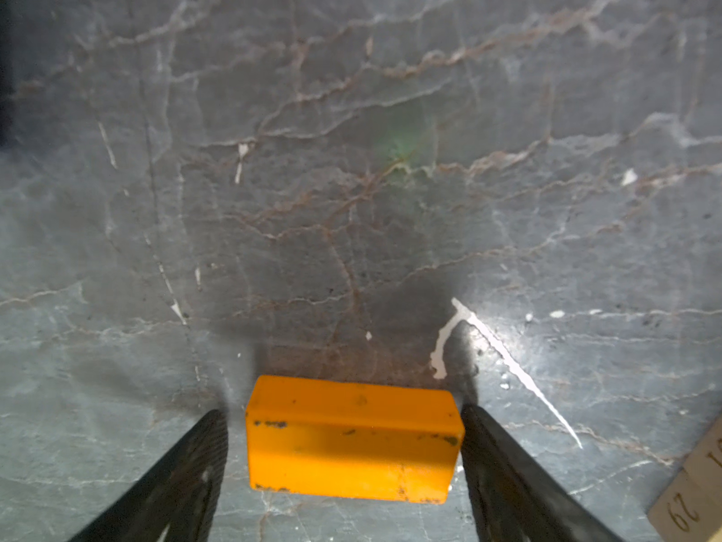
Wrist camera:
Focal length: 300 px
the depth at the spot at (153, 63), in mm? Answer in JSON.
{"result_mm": 59}
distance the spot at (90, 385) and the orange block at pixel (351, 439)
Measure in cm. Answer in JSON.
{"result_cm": 8.3}
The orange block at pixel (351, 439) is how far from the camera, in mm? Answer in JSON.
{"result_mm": 81}
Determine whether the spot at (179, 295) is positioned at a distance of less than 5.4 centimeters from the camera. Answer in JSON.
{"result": false}
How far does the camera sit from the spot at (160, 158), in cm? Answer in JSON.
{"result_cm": 6.6}
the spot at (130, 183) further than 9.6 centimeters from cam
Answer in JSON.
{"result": false}
